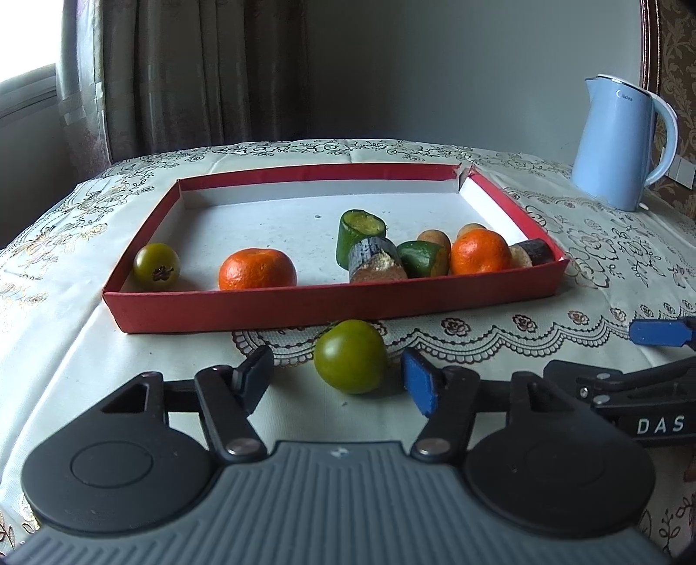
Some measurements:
The breadth of the green tomato at column 351, row 360 is about 0.032 m.
The estimated depth of the red tray from the camera is 0.303 m.
